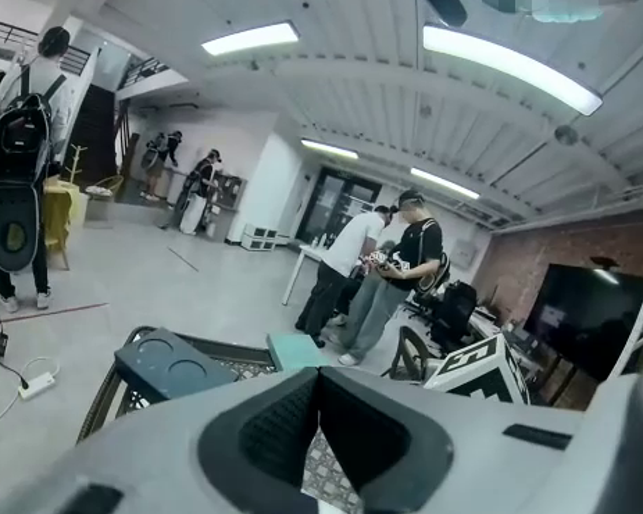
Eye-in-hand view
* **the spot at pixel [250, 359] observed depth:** 2 ft
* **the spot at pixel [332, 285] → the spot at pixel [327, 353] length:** 2 ft
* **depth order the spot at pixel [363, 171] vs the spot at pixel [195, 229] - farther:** The spot at pixel [363, 171]
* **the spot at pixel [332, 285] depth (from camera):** 6 ft
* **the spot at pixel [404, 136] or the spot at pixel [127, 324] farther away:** The spot at pixel [404, 136]
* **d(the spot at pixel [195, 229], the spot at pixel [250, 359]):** 13 ft
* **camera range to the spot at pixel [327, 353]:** 6 ft
